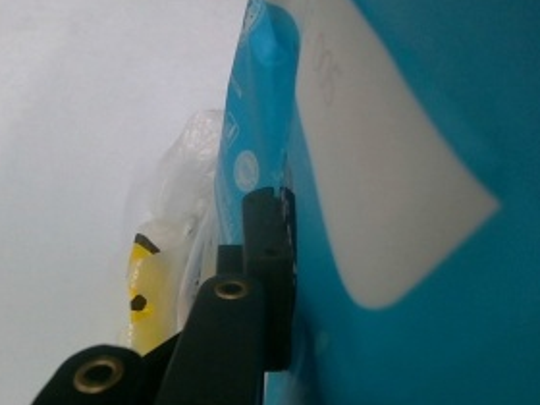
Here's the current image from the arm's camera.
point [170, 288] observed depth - 9.7 inches
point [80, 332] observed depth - 10.7 inches
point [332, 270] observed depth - 3.1 inches
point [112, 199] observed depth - 12.6 inches
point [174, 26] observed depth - 16.7 inches
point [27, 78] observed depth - 14.5 inches
